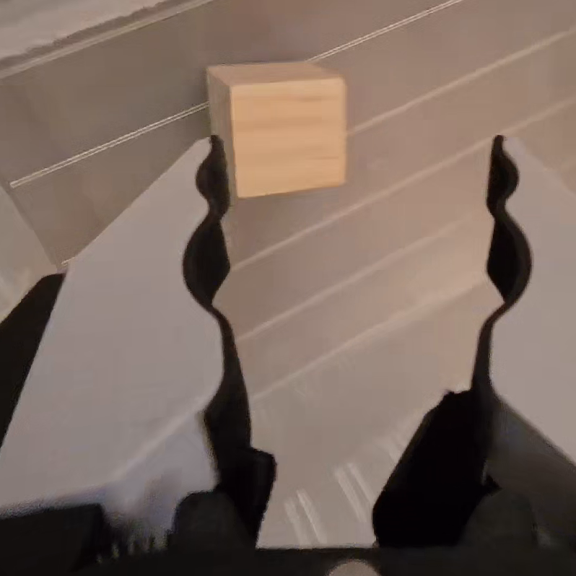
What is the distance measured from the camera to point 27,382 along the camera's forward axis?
80 millimetres

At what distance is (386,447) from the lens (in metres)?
0.335

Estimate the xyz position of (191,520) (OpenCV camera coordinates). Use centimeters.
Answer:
(-0.9, 2.2, 6.4)

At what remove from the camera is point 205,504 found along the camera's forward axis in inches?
2.56

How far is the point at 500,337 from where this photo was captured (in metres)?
0.079

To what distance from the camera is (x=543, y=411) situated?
0.069 meters

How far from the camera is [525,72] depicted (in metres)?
0.253

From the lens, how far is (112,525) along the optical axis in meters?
0.070

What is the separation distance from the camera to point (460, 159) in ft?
0.871

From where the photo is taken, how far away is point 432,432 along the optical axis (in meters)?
0.156
